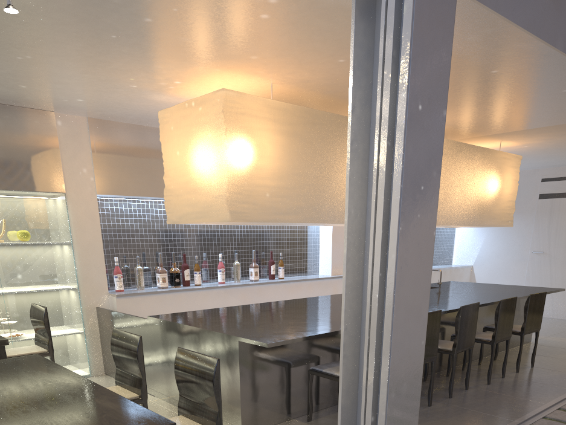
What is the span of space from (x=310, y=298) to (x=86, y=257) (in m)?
1.18

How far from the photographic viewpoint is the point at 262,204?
2.04 m

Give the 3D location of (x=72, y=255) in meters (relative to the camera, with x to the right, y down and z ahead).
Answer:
(-1.03, 0.20, 2.54)

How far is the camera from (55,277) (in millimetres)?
2470

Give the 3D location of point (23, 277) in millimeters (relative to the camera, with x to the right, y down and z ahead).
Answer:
(-1202, 283, 2374)

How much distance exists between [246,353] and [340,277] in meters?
2.08

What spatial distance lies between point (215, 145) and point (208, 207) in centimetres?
21

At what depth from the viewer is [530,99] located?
93.9 inches

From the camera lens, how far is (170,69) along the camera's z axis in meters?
1.98

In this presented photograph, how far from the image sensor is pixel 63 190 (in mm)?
2551

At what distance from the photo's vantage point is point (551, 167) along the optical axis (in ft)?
15.1

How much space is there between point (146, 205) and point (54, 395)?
6.08 feet

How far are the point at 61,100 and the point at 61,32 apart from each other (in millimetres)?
783

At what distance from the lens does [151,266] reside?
9.72 feet

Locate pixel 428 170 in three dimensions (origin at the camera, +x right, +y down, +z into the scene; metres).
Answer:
(0.32, -0.09, 1.23)

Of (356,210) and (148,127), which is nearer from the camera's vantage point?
(356,210)

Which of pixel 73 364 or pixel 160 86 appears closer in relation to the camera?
pixel 160 86

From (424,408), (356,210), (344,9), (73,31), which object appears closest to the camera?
(356,210)

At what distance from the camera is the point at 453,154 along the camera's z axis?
2.93 metres

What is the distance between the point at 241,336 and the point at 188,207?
62cm

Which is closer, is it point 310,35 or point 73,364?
point 310,35

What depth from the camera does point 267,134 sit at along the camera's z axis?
6.80 ft

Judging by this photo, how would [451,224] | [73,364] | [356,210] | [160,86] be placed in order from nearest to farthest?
1. [356,210]
2. [160,86]
3. [73,364]
4. [451,224]
